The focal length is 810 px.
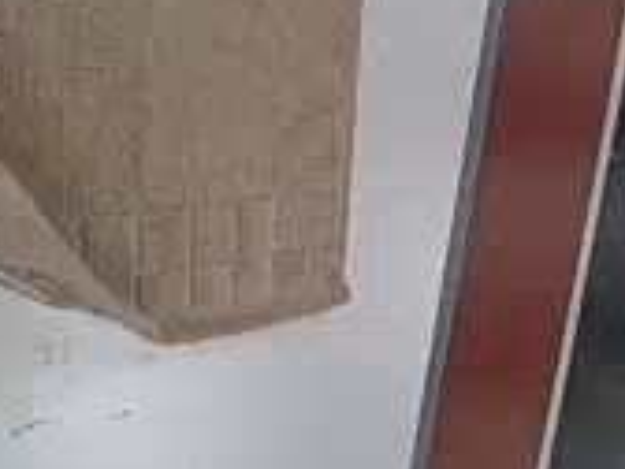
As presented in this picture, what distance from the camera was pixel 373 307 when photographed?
51.4cm

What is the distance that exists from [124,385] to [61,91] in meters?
0.141

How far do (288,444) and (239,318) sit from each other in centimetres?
10.1

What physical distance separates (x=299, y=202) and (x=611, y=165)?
287.4 centimetres

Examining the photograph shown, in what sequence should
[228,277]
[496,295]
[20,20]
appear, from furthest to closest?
1. [496,295]
2. [228,277]
3. [20,20]

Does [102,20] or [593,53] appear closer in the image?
[102,20]

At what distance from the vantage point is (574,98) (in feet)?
8.881

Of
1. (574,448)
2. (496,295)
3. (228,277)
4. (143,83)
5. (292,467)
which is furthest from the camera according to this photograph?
(574,448)

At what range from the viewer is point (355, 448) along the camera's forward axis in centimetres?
53.2

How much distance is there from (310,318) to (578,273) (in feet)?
8.972

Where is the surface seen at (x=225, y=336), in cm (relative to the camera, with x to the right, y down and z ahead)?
(-4.6, 5.3, 41.7)

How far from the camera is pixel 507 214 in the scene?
248.7 centimetres

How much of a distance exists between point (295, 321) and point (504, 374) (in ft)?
7.751

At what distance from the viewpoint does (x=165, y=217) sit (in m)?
0.366

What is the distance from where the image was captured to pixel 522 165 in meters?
2.496

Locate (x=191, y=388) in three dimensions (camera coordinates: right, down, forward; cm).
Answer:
(-6.2, 7.8, 40.5)

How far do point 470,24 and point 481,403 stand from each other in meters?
2.221

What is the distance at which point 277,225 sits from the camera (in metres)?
0.427

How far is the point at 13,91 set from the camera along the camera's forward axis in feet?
0.969

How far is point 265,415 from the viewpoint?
45.5cm

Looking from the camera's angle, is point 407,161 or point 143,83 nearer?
point 143,83

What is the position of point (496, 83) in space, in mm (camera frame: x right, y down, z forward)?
(501, -418, 2275)

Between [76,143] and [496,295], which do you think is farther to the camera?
[496,295]
